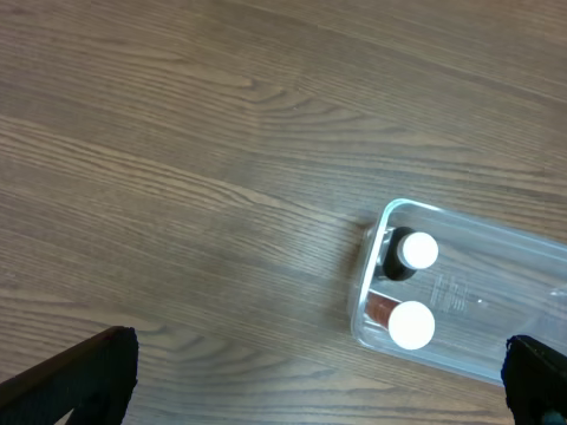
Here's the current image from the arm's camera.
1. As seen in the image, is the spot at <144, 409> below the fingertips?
Yes.
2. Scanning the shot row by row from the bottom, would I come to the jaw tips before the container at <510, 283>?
Yes.
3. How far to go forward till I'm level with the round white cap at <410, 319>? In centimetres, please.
About 14.7 centimetres.
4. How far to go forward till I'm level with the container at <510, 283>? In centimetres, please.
About 28.9 centimetres.
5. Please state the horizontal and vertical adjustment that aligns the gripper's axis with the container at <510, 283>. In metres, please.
To line the gripper up with the container at <510, 283> in its own frame, it should move 0.220 metres to the right and 0.194 metres down.
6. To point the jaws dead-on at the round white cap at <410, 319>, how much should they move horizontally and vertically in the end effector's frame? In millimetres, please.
Shift 67 millimetres to the right and 120 millimetres down.
